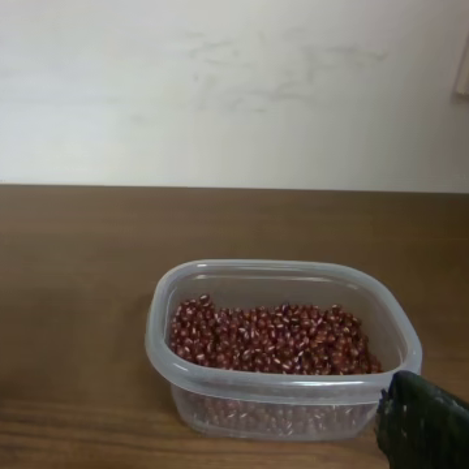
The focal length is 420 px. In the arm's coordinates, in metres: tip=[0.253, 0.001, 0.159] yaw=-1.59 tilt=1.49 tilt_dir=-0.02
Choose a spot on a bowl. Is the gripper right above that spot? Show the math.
Bowl: at (244, 404)
Spot straight below the gripper: below the picture
Offset right in the picture ≈ 0.032 m
Offset up in the picture ≈ 0.095 m
Picture right, in the arm's axes = (cos(yaw), sin(yaw)) = (cos(-1.59), sin(-1.59)) = (-0.019, -1.000)
Picture up, in the arm's axes = (-sin(yaw), cos(yaw)) = (1.000, -0.019)
Move = offset right × picture right + offset up × picture up = 0.032 × (-0.019, -1.000) + 0.095 × (1.000, -0.019) = (0.094, -0.034) m
Goal = tip + move = (0.253, 0.001) + (0.094, -0.034) = (0.347, -0.033) m
Distance to move = √(0.094² + (-0.034)²) = 0.100 m
Lined up (within 0.02 m)? 0.100 ≥ 0.02, so no
